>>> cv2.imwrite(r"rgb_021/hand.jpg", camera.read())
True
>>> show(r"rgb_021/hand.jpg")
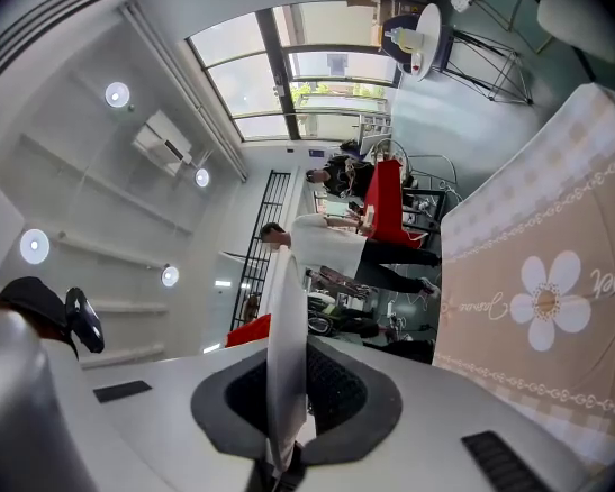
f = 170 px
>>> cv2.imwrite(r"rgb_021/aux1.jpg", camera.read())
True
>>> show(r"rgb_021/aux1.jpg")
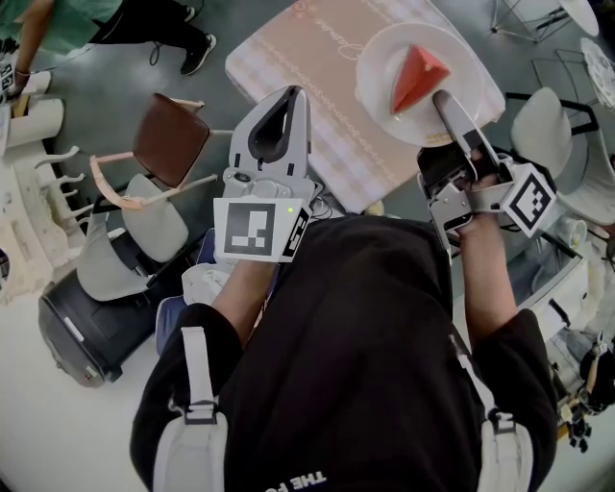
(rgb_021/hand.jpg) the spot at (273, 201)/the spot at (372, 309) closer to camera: The spot at (372, 309).
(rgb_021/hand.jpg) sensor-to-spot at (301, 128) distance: 4.40m.
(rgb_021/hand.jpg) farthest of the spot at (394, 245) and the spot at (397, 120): The spot at (397, 120).
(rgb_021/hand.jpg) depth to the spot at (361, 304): 4.66m.
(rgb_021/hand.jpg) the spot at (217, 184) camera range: 6.00m.
